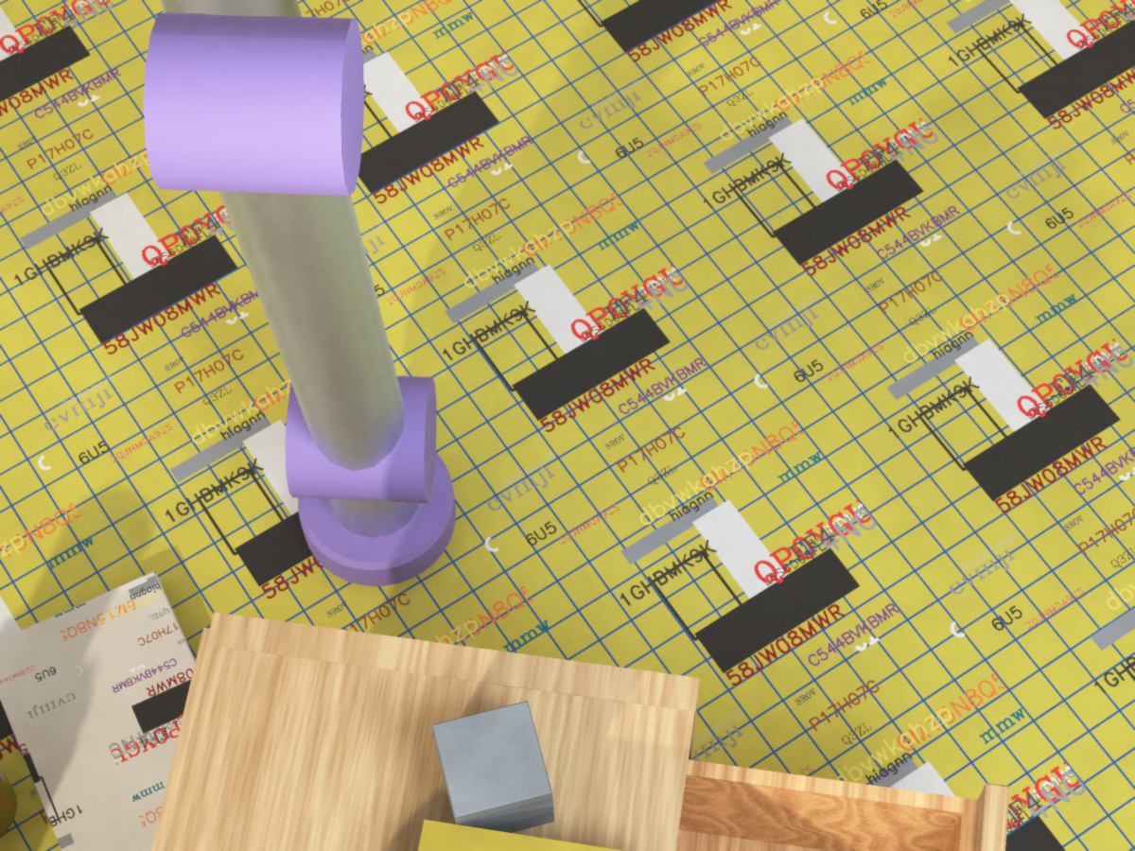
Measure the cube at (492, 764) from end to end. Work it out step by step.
True size: about 6.2 cm
Opposite edges: (479, 713), (509, 832)
Size in the image = sqrt((509 - 479)^2 + (832 - 713)^2) = 123 px
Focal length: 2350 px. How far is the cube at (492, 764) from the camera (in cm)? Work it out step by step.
Distance from the camera = focal length * true size / size in the image = 2350 * 6.2 / 123 = 118.5 cm
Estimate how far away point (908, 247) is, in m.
1.647
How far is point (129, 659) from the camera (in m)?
1.499
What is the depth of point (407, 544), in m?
1.513
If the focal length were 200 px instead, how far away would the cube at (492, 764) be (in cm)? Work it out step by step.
Distance from the camera = focal length * true size / size in the image = 200 * 6.2 / 123 = 10.1 cm
